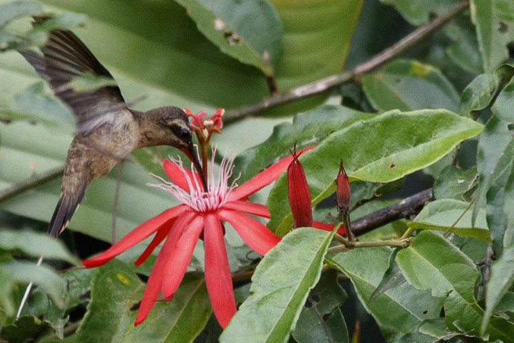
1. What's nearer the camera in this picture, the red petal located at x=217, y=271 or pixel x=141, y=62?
the red petal located at x=217, y=271
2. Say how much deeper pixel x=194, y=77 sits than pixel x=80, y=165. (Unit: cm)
12.1 centimeters
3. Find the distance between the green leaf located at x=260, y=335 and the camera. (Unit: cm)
47.7 centimeters
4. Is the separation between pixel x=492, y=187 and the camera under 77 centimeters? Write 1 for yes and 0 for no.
1
